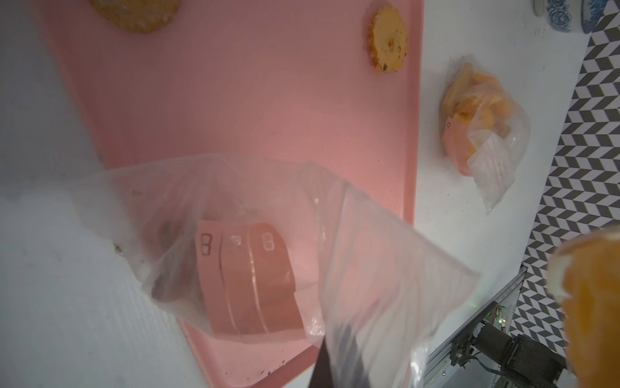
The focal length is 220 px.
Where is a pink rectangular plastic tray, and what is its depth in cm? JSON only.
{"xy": [255, 77], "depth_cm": 13.5}
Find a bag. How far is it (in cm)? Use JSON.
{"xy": [485, 136], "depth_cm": 20.4}
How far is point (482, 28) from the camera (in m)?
0.25
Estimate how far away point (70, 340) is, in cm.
11.9
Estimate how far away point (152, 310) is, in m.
0.14
